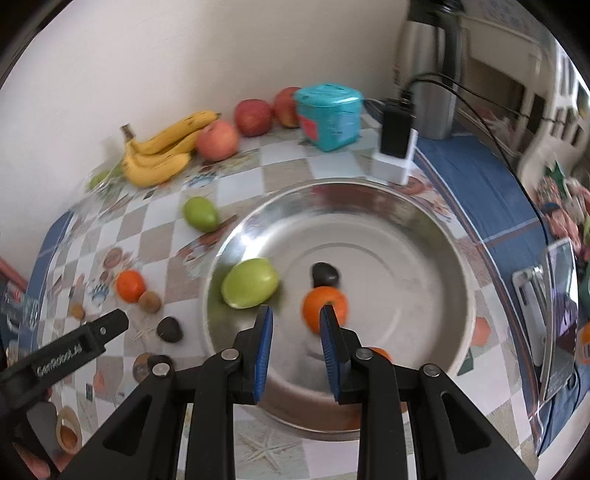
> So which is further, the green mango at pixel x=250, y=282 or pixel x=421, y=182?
Pixel x=421, y=182.
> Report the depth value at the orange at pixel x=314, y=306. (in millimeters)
167mm.
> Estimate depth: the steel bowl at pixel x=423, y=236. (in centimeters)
19.5cm.
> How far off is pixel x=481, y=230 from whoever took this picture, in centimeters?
20.5cm.
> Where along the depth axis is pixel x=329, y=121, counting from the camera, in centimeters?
26.7cm.
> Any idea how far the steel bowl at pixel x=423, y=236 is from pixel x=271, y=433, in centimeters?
22.6cm.
